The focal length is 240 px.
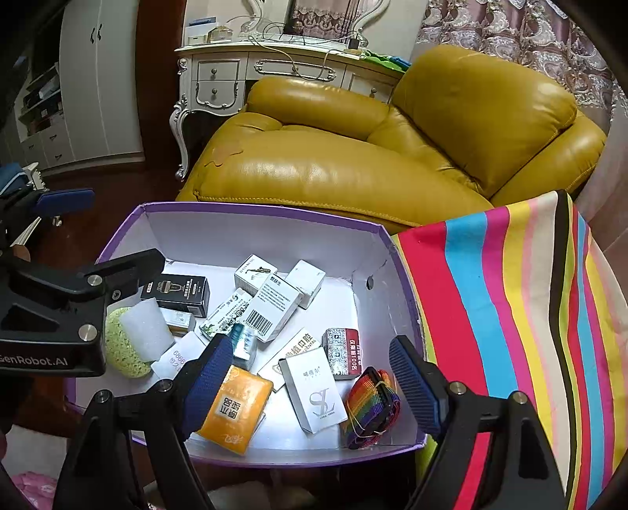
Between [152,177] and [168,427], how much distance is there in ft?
5.246

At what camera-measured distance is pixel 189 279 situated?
259 millimetres

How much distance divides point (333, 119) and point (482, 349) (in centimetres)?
83.7

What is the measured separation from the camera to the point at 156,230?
0.242m

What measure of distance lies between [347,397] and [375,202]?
22.3cm

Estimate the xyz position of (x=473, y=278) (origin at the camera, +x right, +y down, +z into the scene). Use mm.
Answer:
(195, 10, 243)

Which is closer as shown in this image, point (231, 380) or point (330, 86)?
point (231, 380)

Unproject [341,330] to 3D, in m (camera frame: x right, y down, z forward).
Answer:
(0.035, 0.068, 0.269)

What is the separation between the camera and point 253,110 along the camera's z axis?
28.99 inches

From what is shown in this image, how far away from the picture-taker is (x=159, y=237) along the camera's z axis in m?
0.249

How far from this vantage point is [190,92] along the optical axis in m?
0.806

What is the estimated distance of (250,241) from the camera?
10.58 inches

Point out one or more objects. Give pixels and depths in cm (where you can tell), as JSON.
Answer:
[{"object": "mustard leather armchair", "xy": [392, 149]}, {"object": "yellow sponge", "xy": [126, 349]}, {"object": "black carton", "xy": [179, 292], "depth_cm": 24.7}, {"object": "rainbow strap", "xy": [370, 404], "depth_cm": 18.0}, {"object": "striped cloth", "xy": [529, 314]}, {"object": "white ornate dressing table", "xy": [255, 71], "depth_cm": 76.7}]

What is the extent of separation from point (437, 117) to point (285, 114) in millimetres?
517

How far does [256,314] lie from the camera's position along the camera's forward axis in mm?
241

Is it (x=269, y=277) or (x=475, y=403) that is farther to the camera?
(x=269, y=277)

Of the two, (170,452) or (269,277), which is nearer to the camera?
(170,452)

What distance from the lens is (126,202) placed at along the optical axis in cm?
103.6
